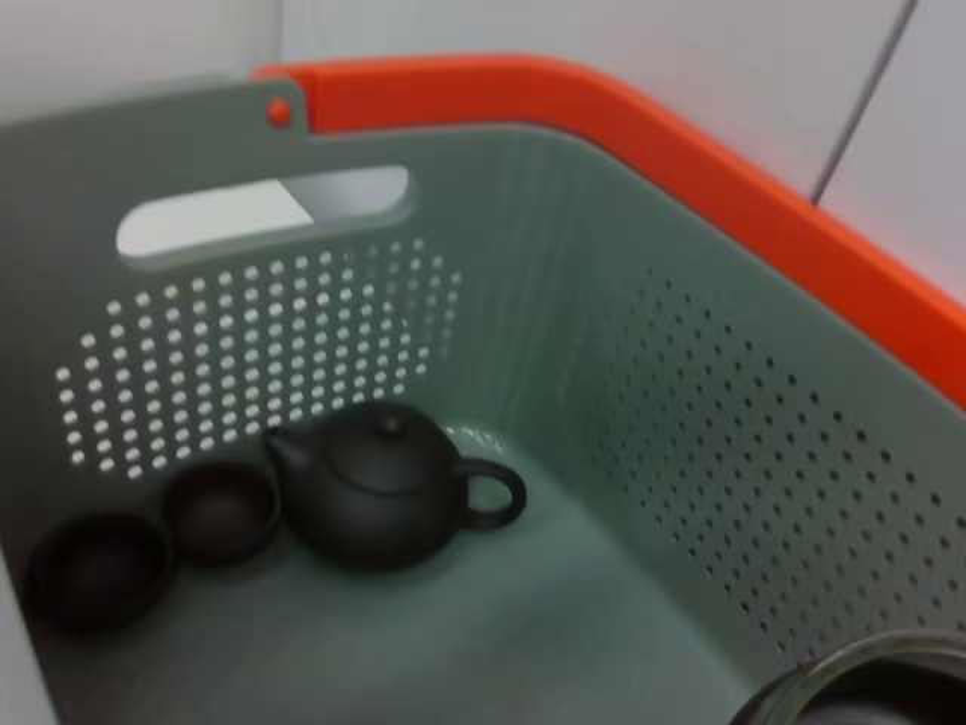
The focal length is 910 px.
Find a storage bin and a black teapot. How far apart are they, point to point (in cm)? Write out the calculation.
Storage bin: at (719, 388), depth ≈ 34.6 cm
Black teapot: at (373, 482), depth ≈ 36.4 cm
Offset across the image ≈ 13.8 cm
Depth offset = 36.4 - 34.6 = 1.8 cm
Distance = sqrt(offset across the image^2 + depth offset^2) = sqrt(13.8^2 + 1.8^2) = 13.9 cm
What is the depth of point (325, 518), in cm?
36.5
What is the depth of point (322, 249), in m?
0.36
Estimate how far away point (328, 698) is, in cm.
34.6
